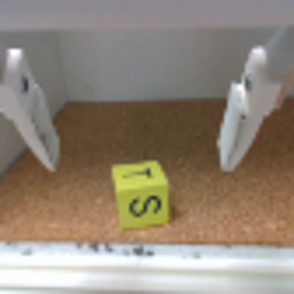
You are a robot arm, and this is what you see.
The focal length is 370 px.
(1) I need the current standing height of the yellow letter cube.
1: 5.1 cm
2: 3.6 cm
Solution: 2: 3.6 cm
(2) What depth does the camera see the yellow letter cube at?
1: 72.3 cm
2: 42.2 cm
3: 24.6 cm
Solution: 3: 24.6 cm
